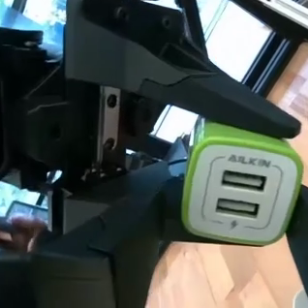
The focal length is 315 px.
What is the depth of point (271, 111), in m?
0.098
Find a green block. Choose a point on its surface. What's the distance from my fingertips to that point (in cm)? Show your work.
Where the fingertips would meet: pixel (221, 192), depth ≈ 11.0 cm
Green block: pixel (240, 195), depth ≈ 8.8 cm
Ahead = object depth - fingertip depth = 8.8 - 11.0 = -2.2 cm
Right of the fingertips ≈ 0.3 cm
Down from the fingertips ≈ -0.3 cm
Distance = sqrt(ahead^2 + right^2 + down^2) = sqrt((-2.2)^2 + 0.3^2 + (-0.3)^2) = 2.2 cm
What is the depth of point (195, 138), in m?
0.096
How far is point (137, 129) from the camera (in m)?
0.151
